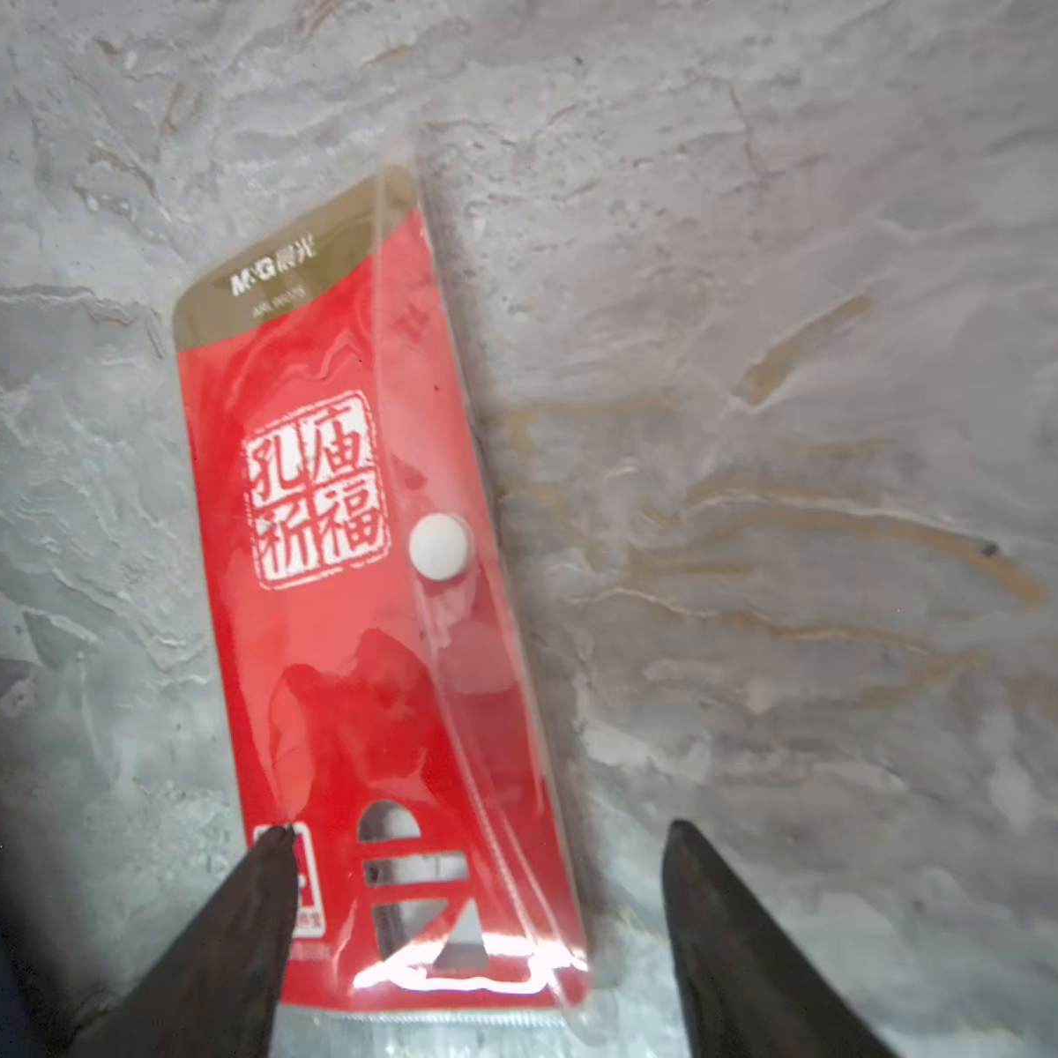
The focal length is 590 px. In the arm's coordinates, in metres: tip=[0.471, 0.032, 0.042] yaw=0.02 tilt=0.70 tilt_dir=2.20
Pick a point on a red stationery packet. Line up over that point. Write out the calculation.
Red stationery packet: pixel (348, 549)
Going straight down, the gripper lands at: (512, 812)
Gap right in the picture ~ -0.037 m
Gap up in the picture ~ 0.047 m
Picture right, in the arm's axes = (cos(yaw), sin(yaw)) = (cos(0.02), sin(0.02)) = (1.000, 0.020)
Picture up, in the arm's axes = (-sin(yaw), cos(yaw)) = (-0.020, 1.000)
Move = gap right * picture right + gap up * picture up = -0.037 * (1.000, 0.020) + 0.047 * (-0.020, 1.000) = (-0.038, 0.046) m
Target = tip + move = (0.471, 0.032) + (-0.038, 0.046) = (0.433, 0.078) m
Length of the move = sqrt((-0.038)**2 + 0.046**2) = 0.060 m
Lined up before the move (within 0.02 m)? 0.060 >= 0.02, so no
